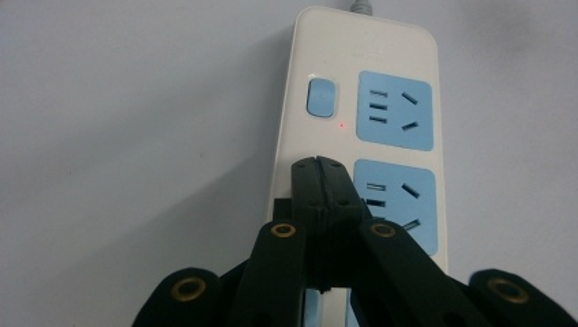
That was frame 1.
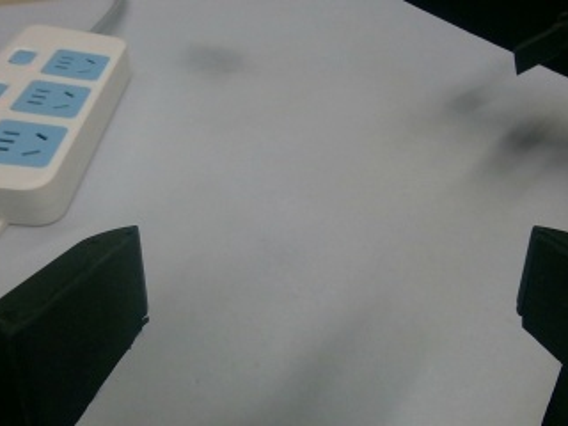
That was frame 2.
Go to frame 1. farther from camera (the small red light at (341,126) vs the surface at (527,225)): the surface at (527,225)
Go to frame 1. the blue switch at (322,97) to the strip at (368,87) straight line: 22mm
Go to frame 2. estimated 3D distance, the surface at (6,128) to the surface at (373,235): 217mm
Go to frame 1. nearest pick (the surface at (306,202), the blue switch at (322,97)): the surface at (306,202)
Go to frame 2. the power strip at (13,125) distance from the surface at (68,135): 28mm
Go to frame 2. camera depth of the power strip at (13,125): 210mm
